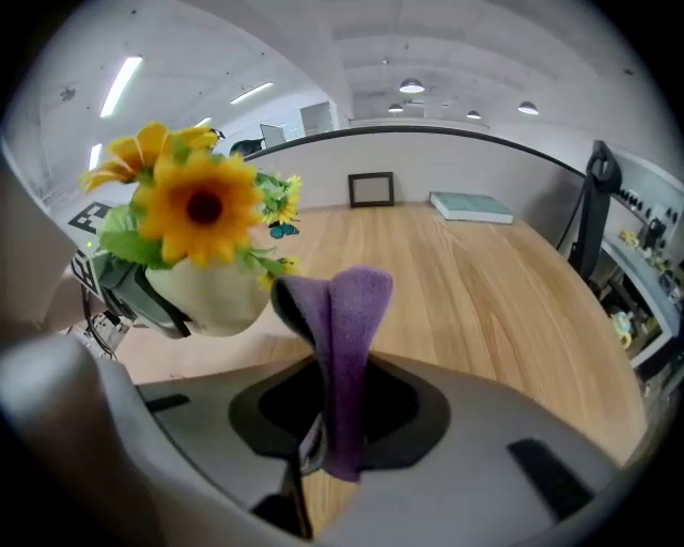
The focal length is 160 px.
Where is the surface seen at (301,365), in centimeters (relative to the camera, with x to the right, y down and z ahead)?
(-2.2, 5.3, 7.9)

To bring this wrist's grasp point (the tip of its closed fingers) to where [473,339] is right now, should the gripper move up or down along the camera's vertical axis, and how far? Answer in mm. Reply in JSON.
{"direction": "down", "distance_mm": 35}

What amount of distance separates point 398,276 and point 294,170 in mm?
519

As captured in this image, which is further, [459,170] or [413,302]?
[459,170]

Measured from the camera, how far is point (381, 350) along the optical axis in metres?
0.176

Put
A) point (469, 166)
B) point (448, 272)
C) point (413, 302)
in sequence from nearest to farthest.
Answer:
point (413, 302)
point (448, 272)
point (469, 166)

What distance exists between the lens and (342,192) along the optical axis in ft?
1.800

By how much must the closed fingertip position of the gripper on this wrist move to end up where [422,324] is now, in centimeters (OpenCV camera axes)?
(11.4, 1.8, 8.6)

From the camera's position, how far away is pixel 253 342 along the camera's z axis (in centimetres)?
20.3

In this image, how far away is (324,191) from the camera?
55.5 centimetres

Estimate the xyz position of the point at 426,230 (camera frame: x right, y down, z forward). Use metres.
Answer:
(0.214, -0.101, 0.369)

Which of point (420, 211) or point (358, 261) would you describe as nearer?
point (358, 261)

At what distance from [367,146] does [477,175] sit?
39.9cm

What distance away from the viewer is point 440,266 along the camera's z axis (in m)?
0.268

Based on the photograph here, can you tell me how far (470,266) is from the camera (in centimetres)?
25.6

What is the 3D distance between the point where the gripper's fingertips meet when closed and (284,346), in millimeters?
121

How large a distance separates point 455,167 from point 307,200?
21.61 inches

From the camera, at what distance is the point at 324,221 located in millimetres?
476

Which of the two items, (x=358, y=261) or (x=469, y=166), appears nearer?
(x=358, y=261)

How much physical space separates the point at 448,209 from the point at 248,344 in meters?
0.545

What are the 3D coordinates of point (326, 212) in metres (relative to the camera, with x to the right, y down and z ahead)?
(-0.052, -0.201, 0.535)

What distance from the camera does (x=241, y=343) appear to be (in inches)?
7.98

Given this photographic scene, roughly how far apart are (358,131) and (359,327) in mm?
570

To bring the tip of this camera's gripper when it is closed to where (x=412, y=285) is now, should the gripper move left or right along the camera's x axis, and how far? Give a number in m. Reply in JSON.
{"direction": "right", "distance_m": 0.120}

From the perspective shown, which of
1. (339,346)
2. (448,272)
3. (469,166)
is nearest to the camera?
(339,346)

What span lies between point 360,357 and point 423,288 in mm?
199

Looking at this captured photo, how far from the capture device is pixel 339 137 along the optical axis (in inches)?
16.82
